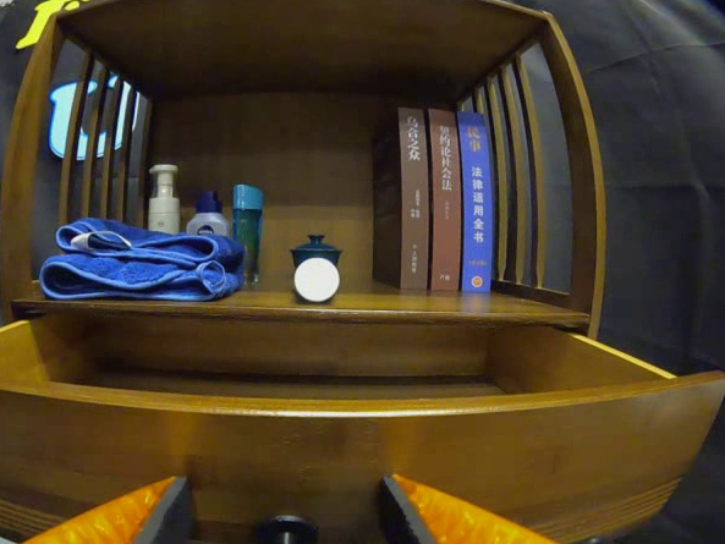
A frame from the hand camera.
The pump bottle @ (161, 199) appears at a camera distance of 48cm.
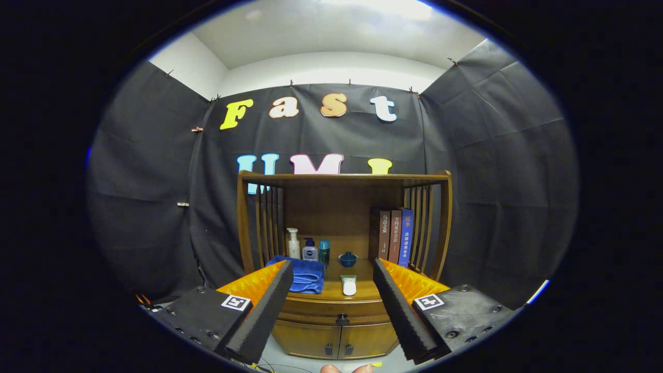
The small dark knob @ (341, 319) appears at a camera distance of 35cm.
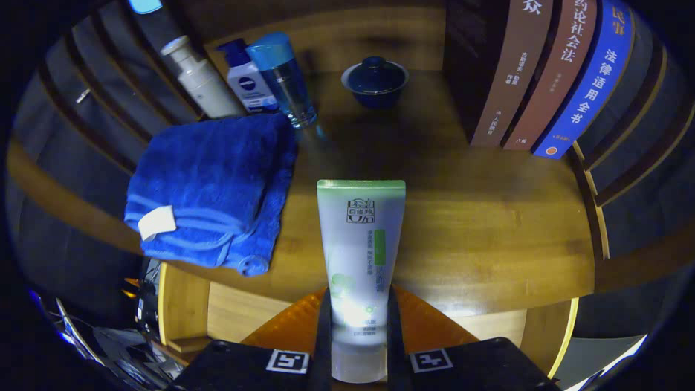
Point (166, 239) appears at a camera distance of 20cm.
